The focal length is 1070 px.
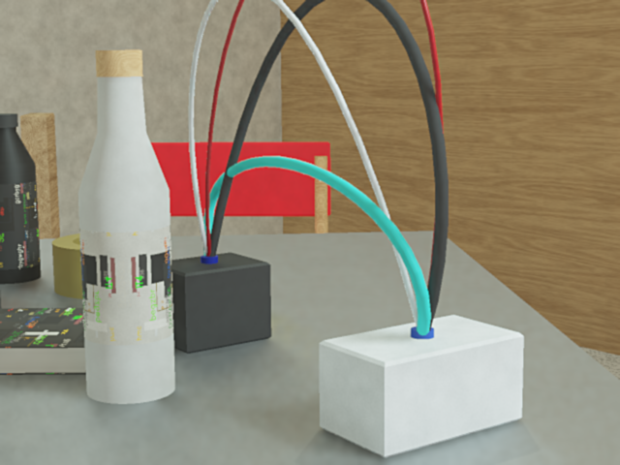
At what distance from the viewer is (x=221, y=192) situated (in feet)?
2.762

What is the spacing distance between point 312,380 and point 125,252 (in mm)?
165

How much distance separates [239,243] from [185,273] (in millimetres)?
501

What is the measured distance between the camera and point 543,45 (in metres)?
3.799

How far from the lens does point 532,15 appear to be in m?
3.822

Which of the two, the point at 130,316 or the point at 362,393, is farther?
the point at 130,316

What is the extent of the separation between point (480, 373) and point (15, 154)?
61.7 cm

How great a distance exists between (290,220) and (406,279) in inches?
171.01

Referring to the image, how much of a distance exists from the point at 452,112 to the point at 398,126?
0.986ft

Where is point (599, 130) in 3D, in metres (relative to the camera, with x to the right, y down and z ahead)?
(0.994, -0.351, 3.666)

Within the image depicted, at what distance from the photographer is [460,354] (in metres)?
0.628

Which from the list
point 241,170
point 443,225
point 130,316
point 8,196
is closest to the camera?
point 443,225

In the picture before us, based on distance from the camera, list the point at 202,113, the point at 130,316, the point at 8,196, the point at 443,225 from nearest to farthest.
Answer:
the point at 443,225
the point at 130,316
the point at 8,196
the point at 202,113

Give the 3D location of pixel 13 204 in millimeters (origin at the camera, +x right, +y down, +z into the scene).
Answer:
(-300, -28, 1079)

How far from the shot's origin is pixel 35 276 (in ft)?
3.631

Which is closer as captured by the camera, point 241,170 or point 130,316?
point 130,316

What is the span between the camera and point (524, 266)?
3976 mm

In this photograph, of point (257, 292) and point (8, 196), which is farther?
point (8, 196)

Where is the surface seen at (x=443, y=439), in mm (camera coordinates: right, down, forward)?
(79, 122, 629)

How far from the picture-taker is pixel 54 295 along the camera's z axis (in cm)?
103.2

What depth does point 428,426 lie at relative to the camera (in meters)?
0.621

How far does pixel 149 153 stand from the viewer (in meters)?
0.702

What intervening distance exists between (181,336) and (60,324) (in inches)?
3.82
